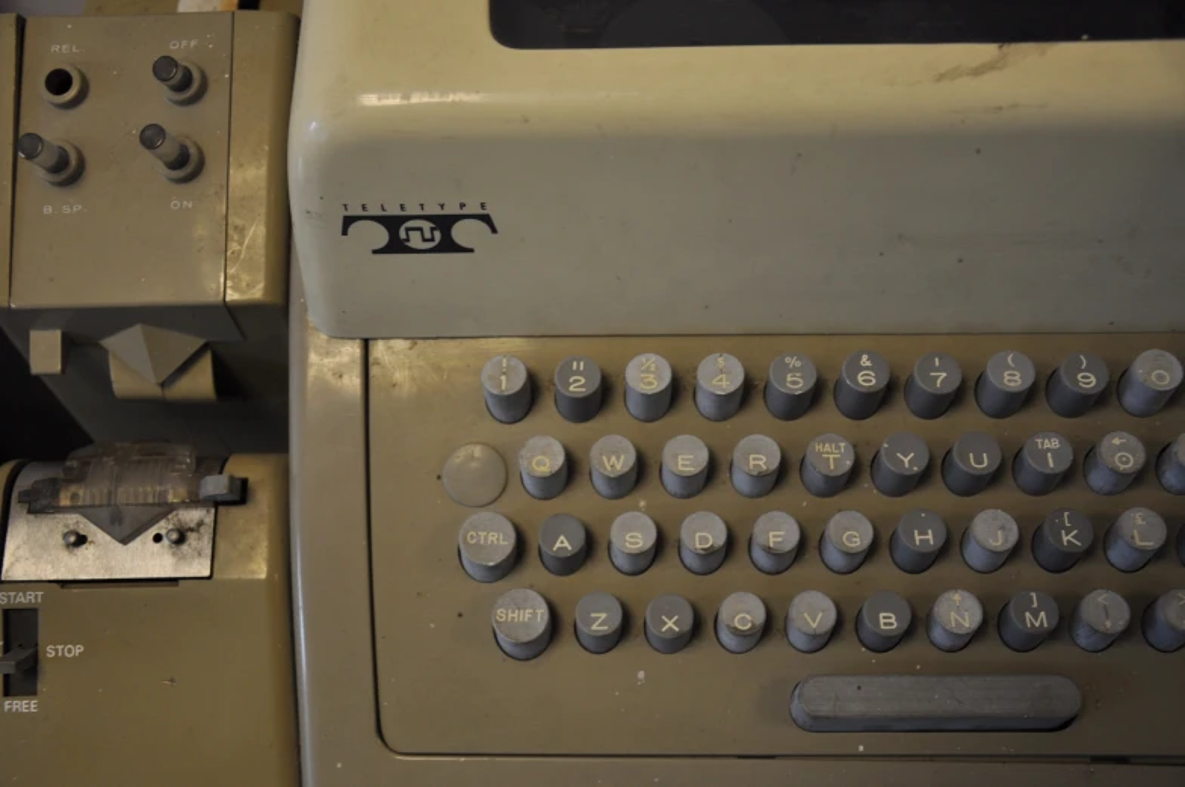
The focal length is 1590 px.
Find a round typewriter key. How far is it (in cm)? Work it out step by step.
Pixel: (522, 624)
Edges: (517, 588), (526, 659)
Size in pixels = sqrt((526 - 517)^2 + (659 - 588)^2) = 72 px
Actual size: about 1.9 cm
Distance from the camera = focal length * actual size / size in pixels = 1590 * 1.9 / 72 = 42.0 cm
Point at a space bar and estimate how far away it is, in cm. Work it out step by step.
Pixel: (933, 703)
Edges: (791, 703), (1081, 703)
Size in pixels = 1081 - 791 = 290 px
Actual size: about 7.7 cm
Distance from the camera = focal length * actual size / size in pixels = 1590 * 7.7 / 290 = 42.2 cm
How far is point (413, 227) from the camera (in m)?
0.417
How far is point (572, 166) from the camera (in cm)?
40.3
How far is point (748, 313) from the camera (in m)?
0.440
